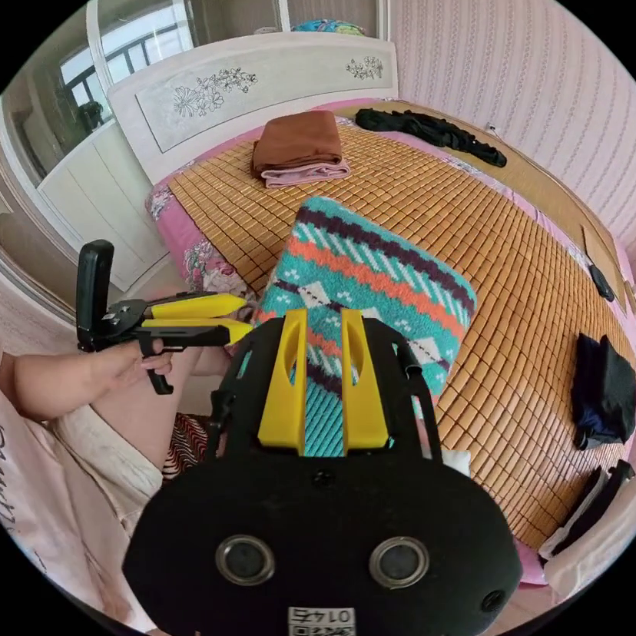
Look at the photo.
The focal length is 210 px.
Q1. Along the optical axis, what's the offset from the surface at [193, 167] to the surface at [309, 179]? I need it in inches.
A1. -7.4

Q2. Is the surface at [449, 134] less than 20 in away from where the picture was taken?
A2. no

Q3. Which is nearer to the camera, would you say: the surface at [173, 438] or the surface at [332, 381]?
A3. surface at [332, 381]

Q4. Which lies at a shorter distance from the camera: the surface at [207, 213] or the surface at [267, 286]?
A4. surface at [267, 286]

